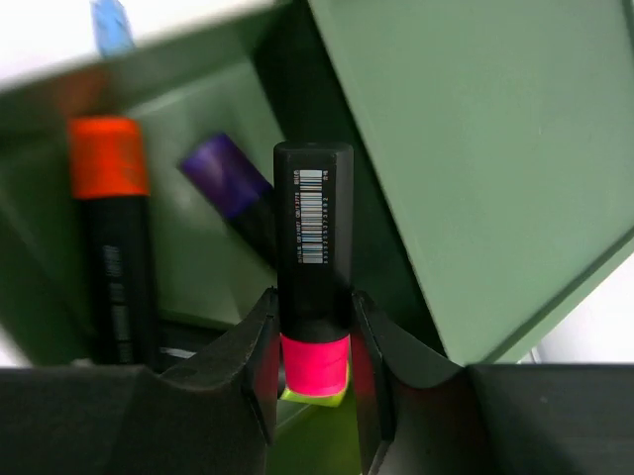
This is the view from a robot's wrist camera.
farther from lens, pixel column 563, row 170 or pixel column 194, row 437 ... pixel column 563, row 170
direct distance pixel column 194, row 437–pixel column 554, row 337 ... 59.9 cm
pixel column 257, row 104 distance to camera ... 19.4 cm
